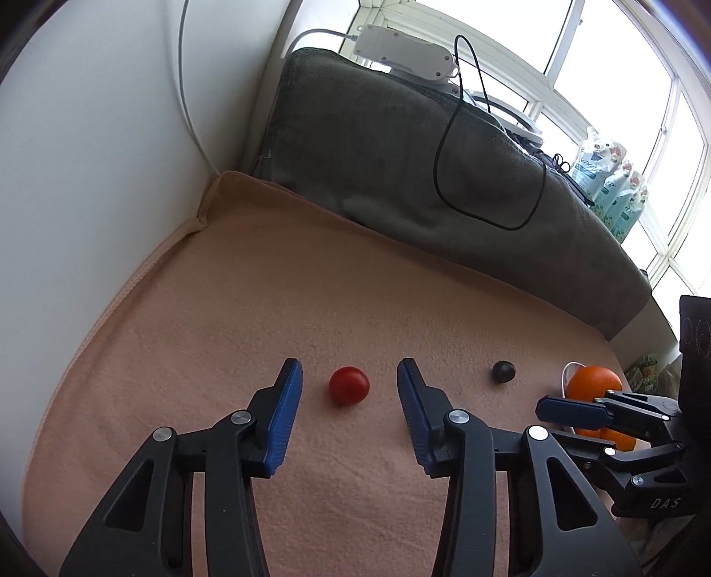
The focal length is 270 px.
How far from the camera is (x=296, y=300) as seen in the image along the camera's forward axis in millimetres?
221

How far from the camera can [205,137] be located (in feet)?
0.623

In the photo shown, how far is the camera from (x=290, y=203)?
0.939ft

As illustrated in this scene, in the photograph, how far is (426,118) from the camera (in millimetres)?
243

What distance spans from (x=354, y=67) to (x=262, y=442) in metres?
0.336

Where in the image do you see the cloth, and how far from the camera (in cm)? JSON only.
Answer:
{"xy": [221, 310], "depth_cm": 18.6}

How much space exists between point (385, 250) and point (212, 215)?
201mm

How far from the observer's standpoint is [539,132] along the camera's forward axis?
18.72 inches

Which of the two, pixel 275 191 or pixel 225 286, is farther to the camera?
pixel 275 191

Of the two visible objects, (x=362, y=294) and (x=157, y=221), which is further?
(x=362, y=294)

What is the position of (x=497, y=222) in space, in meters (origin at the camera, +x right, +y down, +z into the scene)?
(0.184, -0.091, 0.298)

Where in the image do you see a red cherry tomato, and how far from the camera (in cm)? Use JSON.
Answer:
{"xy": [349, 385], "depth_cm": 16.2}

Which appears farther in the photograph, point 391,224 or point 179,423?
point 391,224

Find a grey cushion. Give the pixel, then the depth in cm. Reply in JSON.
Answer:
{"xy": [400, 155], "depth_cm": 27.4}

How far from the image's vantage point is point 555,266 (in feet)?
1.064

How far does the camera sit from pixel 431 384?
208mm

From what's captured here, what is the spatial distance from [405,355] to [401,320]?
40 millimetres

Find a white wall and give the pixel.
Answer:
[89, 155]

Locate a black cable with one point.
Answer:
(435, 167)

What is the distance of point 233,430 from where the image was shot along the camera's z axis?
0.070m

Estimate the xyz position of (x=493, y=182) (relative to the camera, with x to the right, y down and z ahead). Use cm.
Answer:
(16.7, -13.2, 26.9)

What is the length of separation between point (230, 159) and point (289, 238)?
0.119m
